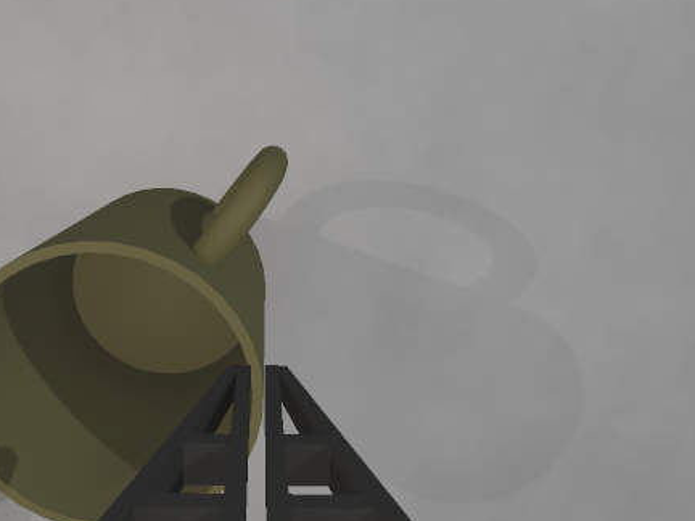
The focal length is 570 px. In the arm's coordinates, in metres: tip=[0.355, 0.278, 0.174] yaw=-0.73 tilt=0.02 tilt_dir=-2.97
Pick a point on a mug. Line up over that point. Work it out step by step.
Mug: at (110, 343)
Going straight down, the gripper lands at: (263, 225)
Gap right in the image ≈ -0.067 m
Gap up in the image ≈ -0.054 m
Image right, in the arm's axes = (cos(yaw), sin(yaw)) = (cos(-0.73), sin(-0.73)) = (0.745, -0.667)
Image up, in the arm's axes = (-sin(yaw), cos(yaw)) = (0.667, 0.745)
Move = gap right · image right + gap up · image up = -0.067 · (0.745, -0.667) + (-0.054) · (0.667, 0.745) = (-0.086, 0.004) m
Target = tip + move = (0.355, 0.278) + (-0.086, 0.004) = (0.269, 0.282) m
Distance to move = √((-0.086)² + 0.004²) = 0.086 m
Already lined up (within 0.02 m)? 0.086 ≥ 0.02, so no
